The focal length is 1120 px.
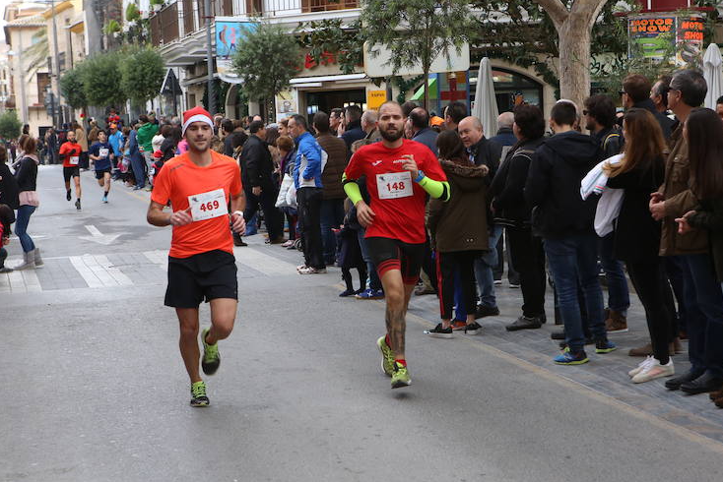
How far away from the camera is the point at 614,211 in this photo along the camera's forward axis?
7.91 metres

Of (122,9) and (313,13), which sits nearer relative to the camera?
(313,13)

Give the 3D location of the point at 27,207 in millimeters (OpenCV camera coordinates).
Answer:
(-4637, -471, 15541)

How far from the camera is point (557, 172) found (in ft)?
27.3

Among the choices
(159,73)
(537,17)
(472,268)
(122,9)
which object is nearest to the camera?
(472,268)

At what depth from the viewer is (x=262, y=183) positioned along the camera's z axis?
17.3m

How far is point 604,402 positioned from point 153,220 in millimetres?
3123

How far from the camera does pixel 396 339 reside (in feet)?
25.4

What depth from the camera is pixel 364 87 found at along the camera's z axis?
99.0ft

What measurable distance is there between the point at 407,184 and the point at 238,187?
1.20m

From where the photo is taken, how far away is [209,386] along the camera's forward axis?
26.1 feet

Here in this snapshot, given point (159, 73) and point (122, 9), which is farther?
point (122, 9)

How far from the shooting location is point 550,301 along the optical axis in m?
11.2

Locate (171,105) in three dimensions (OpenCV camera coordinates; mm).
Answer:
(-7862, -5614, 46538)

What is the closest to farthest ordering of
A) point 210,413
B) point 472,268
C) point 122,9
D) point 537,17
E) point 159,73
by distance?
point 210,413
point 472,268
point 537,17
point 159,73
point 122,9

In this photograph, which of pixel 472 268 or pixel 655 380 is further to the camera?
pixel 472 268

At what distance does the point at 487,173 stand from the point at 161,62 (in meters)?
31.8

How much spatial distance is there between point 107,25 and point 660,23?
1741 inches

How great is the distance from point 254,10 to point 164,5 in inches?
561

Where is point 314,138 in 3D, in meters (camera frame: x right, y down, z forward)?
(-0.62, -1.36, 14.79)

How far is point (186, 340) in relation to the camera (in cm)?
728

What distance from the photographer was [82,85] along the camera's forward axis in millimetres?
56264

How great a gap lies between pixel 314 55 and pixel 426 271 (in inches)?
720
